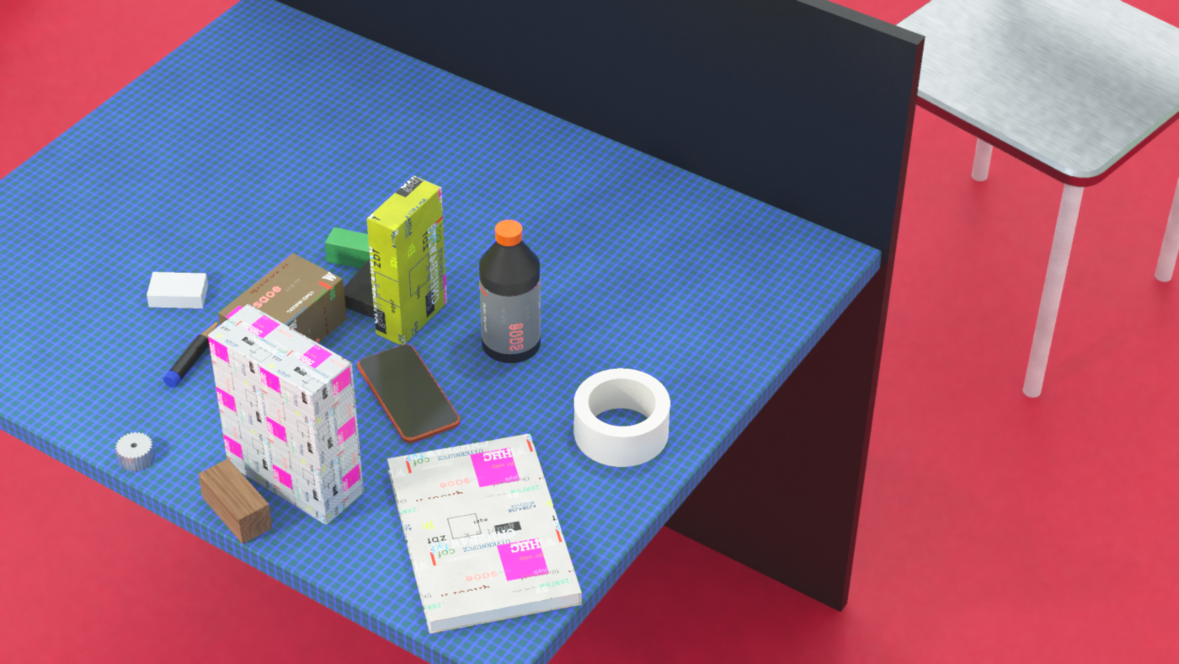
- Quick one: depth of the block at pixel x=235, y=500?
- around 2.36 m
- If I drew a straight line from point x=767, y=158 to the phone at pixel x=408, y=393, how long would it be?
- around 0.56 m
- How far back from the lens is point x=299, y=662?
- around 3.11 m
- What's the distance to the box at pixel x=408, y=259 from the camera position?
- around 2.52 m
- How much is the distance from the block at pixel x=235, y=500 to point x=392, y=373?
- around 0.27 m
- Next: point x=194, y=382 or point x=946, y=657, which is closer to the camera?
- point x=194, y=382
- Please estimate how far point x=541, y=116 lies from the box at pixel x=408, y=259.
- around 0.46 m
- Tell me how far into the scene the phone at pixel x=408, y=393 sits, measured from the camera.
- around 2.52 m
